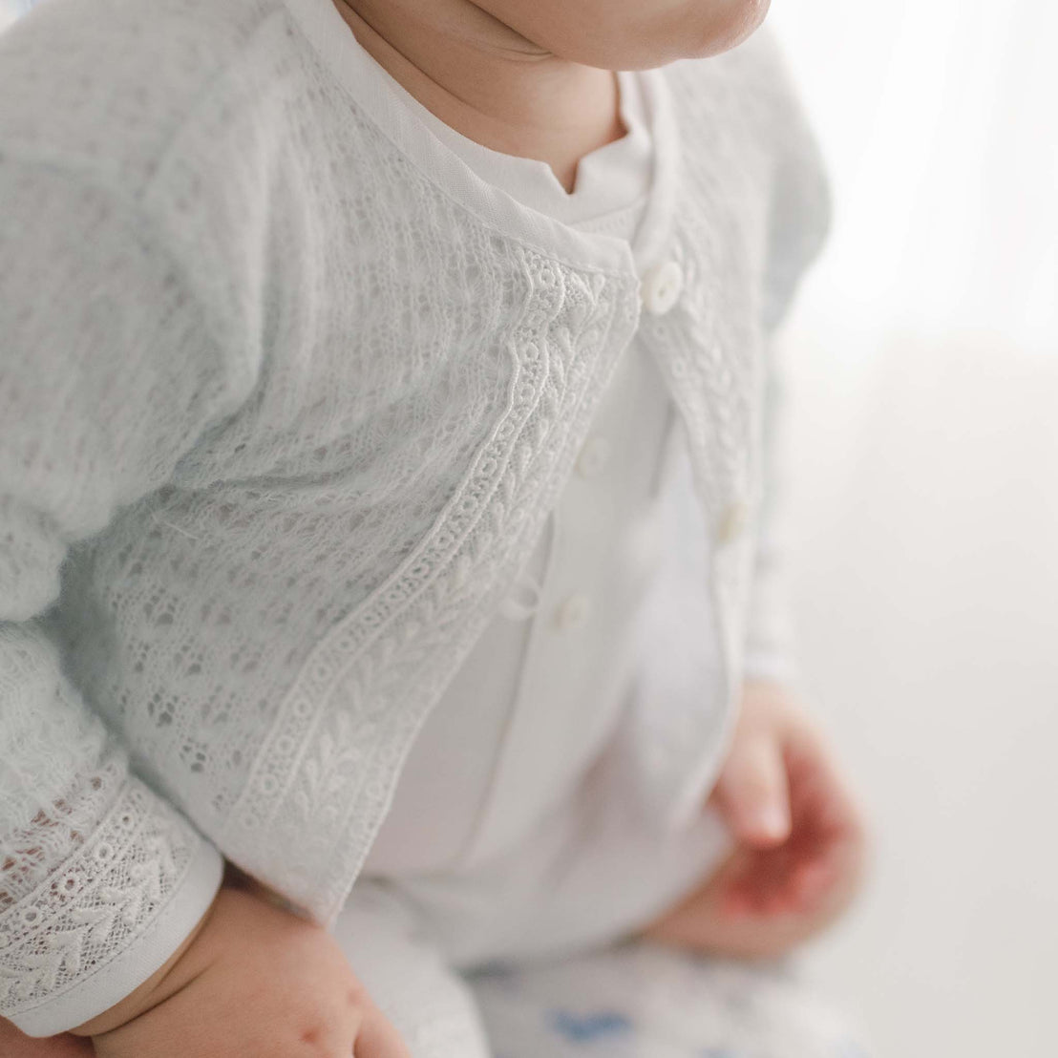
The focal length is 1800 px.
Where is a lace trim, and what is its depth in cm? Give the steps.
Position in the image: (430, 601)
Opposite edges: (265, 871), (609, 278)
Apparent size = √((609 − 265)² + (871 − 278)²) = 686 px
Actual size ≈ 16.5 cm
Distance = focal length × actual size ÷ apparent size = 1800 × 16.5 ÷ 686 = 43.3 cm
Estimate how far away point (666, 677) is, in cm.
55.7
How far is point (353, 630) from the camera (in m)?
0.43
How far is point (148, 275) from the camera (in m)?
0.38
